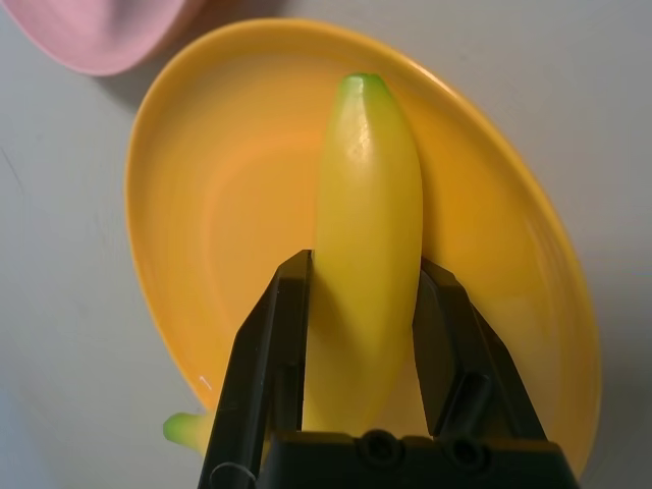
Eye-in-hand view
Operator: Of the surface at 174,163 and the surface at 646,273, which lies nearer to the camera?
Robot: surface at 646,273
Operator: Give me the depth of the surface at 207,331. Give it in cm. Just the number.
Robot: 19.3
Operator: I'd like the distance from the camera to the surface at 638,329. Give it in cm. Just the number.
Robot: 9.1
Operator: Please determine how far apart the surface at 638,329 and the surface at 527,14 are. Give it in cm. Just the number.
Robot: 7.4
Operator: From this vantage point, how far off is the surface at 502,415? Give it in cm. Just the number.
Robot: 7.1
